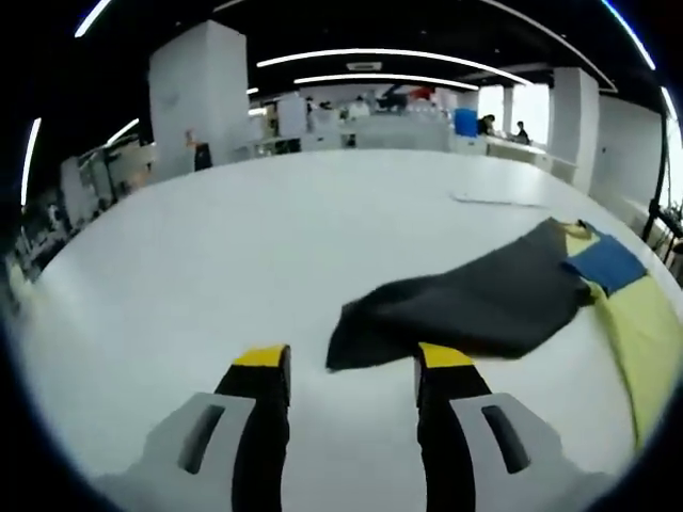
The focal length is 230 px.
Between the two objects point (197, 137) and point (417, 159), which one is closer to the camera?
point (417, 159)

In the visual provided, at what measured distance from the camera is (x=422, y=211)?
0.355 meters

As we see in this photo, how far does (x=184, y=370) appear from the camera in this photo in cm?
13.1

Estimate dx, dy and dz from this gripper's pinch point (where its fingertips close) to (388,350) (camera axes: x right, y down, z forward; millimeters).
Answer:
(29, 20, 25)

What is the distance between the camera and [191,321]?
0.578 feet

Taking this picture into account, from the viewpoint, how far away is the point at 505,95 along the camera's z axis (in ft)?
12.680

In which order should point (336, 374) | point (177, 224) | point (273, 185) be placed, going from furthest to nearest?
point (273, 185) → point (177, 224) → point (336, 374)

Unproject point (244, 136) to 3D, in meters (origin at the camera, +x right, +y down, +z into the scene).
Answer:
(-1.154, -1.257, 2.044)

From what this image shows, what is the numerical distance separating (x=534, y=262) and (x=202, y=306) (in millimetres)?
394

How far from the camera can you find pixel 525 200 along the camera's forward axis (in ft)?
1.348

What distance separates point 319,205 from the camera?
39.1cm

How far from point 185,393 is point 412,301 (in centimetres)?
20.2

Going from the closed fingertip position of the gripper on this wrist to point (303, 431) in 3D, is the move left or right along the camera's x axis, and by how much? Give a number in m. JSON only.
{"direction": "left", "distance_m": 0.027}

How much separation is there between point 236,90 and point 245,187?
112.10 inches

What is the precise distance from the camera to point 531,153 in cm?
200.5

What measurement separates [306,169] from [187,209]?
0.364m

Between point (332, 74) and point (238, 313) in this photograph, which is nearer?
point (238, 313)

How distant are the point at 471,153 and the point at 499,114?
419.1 centimetres

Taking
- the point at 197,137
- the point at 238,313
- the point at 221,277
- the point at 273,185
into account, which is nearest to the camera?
the point at 238,313

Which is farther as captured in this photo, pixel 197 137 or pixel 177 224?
pixel 197 137

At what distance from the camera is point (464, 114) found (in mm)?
2051

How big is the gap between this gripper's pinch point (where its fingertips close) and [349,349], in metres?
0.031

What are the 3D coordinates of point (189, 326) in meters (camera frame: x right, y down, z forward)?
(-0.157, 0.073, 0.171)

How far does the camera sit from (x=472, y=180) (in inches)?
20.29

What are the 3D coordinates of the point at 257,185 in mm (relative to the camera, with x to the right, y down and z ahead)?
(-246, -176, 546)

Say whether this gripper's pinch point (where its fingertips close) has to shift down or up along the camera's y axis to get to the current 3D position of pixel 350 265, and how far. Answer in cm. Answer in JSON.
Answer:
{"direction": "up", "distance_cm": 3.6}

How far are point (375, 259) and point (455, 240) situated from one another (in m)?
0.116
